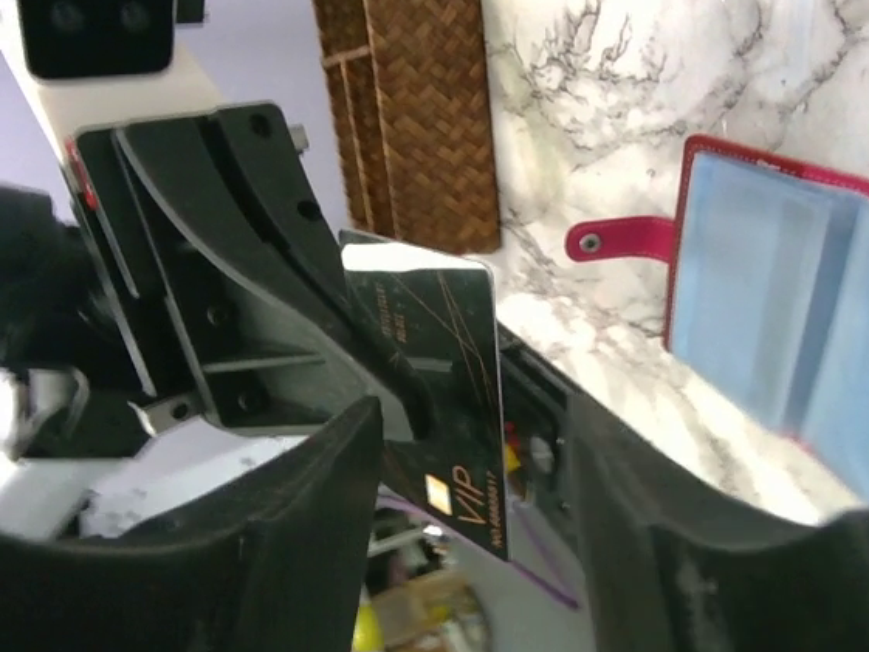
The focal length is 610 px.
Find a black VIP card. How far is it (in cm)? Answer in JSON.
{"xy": [428, 299], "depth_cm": 14.4}
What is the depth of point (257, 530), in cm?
7.0
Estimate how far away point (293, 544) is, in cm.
7.9
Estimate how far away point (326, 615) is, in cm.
9.3
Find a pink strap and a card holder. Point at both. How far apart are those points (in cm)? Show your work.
Pink strap: at (635, 236), depth ≈ 28.4 cm
Card holder: at (831, 298), depth ≈ 19.9 cm
Offset across the image ≈ 5.6 cm
Depth offset = 28.4 - 19.9 = 8.5 cm
Distance = √(offset across the image² + depth offset²) = √(5.6² + 8.5²) = 10.2 cm
